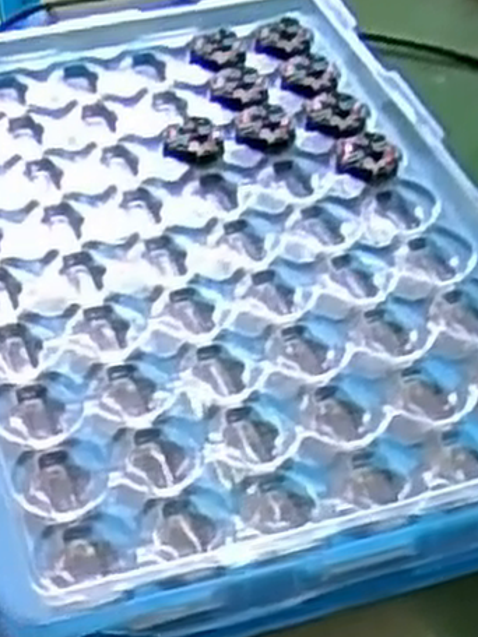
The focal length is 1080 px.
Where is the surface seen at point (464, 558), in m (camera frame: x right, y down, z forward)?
(0.088, 0.093, 0.417)

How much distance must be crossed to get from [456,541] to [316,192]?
216mm

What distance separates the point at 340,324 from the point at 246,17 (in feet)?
0.811

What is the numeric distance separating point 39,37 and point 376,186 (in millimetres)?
217

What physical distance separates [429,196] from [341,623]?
0.235 metres

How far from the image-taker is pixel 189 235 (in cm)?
53.1

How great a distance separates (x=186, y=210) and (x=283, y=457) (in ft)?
0.532

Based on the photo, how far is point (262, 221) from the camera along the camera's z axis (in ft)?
1.787

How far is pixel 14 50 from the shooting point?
0.628 m

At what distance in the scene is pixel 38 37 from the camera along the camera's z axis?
63.9 centimetres

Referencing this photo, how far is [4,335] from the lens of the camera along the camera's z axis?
477 millimetres

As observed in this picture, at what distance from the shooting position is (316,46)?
647 millimetres

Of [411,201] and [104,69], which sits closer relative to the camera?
[411,201]

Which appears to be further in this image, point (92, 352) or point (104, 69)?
point (104, 69)

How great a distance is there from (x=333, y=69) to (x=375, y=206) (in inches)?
4.36

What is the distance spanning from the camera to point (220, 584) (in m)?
0.385

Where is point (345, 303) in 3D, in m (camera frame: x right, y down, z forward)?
(0.049, -0.006, 0.503)

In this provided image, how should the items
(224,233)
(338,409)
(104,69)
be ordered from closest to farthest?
(338,409) → (224,233) → (104,69)

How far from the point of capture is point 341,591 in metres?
0.403

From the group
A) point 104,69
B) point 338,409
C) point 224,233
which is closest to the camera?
point 338,409

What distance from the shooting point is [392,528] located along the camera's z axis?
1.341 ft

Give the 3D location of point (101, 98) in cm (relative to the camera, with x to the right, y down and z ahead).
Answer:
(-7.5, -11.8, 60.8)
